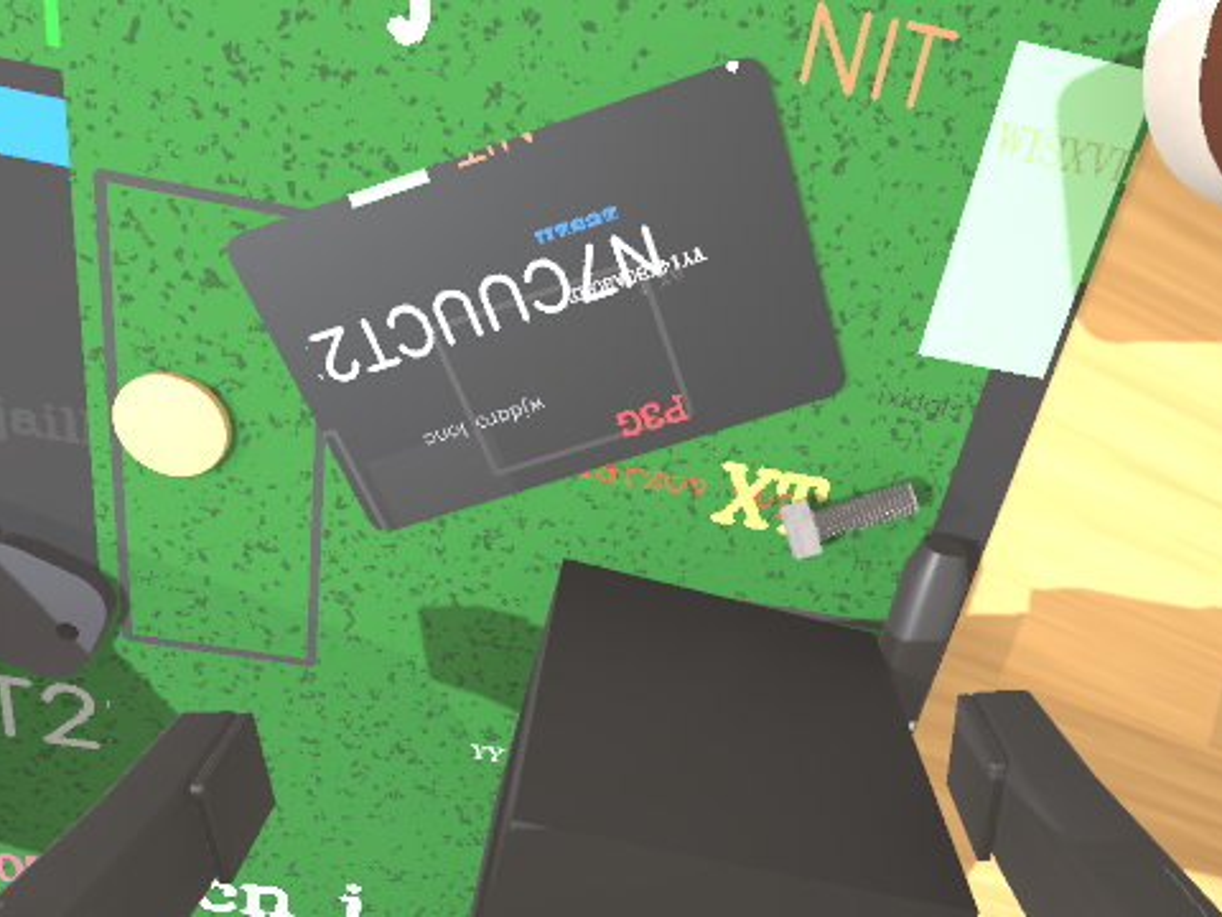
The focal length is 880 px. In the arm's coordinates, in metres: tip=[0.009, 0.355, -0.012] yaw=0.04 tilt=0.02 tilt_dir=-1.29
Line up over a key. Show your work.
Key: pixel (11, 597)
Spot straight below the gripper: (621, 600)
Error right in the image ~ -0.107 m
Error up in the image ~ 0.007 m
Image right, in the arm's axes = (cos(yaw), sin(yaw)) = (cos(0.04), sin(0.04)) = (0.999, 0.040)
Image up, in the arm's axes = (-sin(yaw), cos(yaw)) = (-0.040, 0.999)
Move = error right * image right + error up * image up = -0.107 * (0.999, 0.040) + 0.007 * (-0.040, 0.999) = (-0.107, 0.003) m
Goal = tip + move = (0.009, 0.355) + (-0.107, 0.003) = (-0.098, 0.358) m
Distance to move = sqrt((-0.107)**2 + 0.003**2) = 0.107 m
Lined up already (within 0.02 m)? 0.107 >= 0.02, so no
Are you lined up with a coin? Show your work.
Coin: pixel (171, 424)
Spot straight below the gripper: (621, 600)
Error right in the image ~ -0.073 m
Error up in the image ~ 0.038 m
Image right, in the arm's axes = (cos(yaw), sin(yaw)) = (cos(0.04), sin(0.04)) = (0.999, 0.040)
Image up, in the arm's axes = (-sin(yaw), cos(yaw)) = (-0.040, 0.999)
Move = error right * image right + error up * image up = -0.073 * (0.999, 0.040) + 0.038 * (-0.040, 0.999) = (-0.074, 0.035) m
Goal = tip + move = (0.009, 0.355) + (-0.074, 0.035) = (-0.065, 0.390) m
Distance to move = sqrt((-0.074)**2 + 0.035**2) = 0.082 m
Lined up (within 0.02 m)? 0.082 >= 0.02, so no
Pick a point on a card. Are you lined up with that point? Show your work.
Card: pixel (553, 299)
Spot straight below the gripper: (621, 600)
Error right in the image ~ -0.008 m
Error up in the image ~ 0.057 m
Image right, in the arm's axes = (cos(yaw), sin(yaw)) = (cos(0.04), sin(0.04)) = (0.999, 0.040)
Image up, in the arm's axes = (-sin(yaw), cos(yaw)) = (-0.040, 0.999)
Move = error right * image right + error up * image up = -0.008 * (0.999, 0.040) + 0.057 * (-0.040, 0.999) = (-0.010, 0.057) m
Goal = tip + move = (0.009, 0.355) + (-0.010, 0.057) = (-0.001, 0.412) m
Distance to move = sqrt((-0.010)**2 + 0.057**2) = 0.058 m
Lined up (within 0.02 m)? 0.058 >= 0.02, so no
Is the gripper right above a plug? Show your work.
Plug: pixel (922, 617)
Spot straight below the gripper: (621, 600)
Error right in the image ~ 0.053 m
Error up in the image ~ 0.002 m
Image right, in the arm's axes = (cos(yaw), sin(yaw)) = (cos(0.04), sin(0.04)) = (0.999, 0.040)
Image up, in the arm's axes = (-sin(yaw), cos(yaw)) = (-0.040, 0.999)
Move = error right * image right + error up * image up = 0.053 * (0.999, 0.040) + 0.002 * (-0.040, 0.999) = (0.053, 0.004) m
Goal = tip + move = (0.009, 0.355) + (0.053, 0.004) = (0.062, 0.359) m
Distance to move = sqrt(0.053**2 + 0.004**2) = 0.053 m
Lined up (within 0.02 m)? 0.053 >= 0.02, so no
